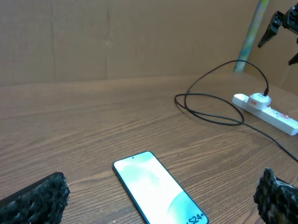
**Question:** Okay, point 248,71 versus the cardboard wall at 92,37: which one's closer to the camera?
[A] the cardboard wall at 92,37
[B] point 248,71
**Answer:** A

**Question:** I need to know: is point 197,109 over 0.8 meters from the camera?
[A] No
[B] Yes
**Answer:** A

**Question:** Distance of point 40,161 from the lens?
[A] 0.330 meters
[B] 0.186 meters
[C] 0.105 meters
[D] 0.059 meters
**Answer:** A

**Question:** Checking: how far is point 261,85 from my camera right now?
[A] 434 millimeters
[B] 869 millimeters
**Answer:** B

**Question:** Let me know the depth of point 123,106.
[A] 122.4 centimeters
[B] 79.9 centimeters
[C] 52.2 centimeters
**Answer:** C

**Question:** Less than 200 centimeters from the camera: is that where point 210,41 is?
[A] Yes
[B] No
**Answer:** A

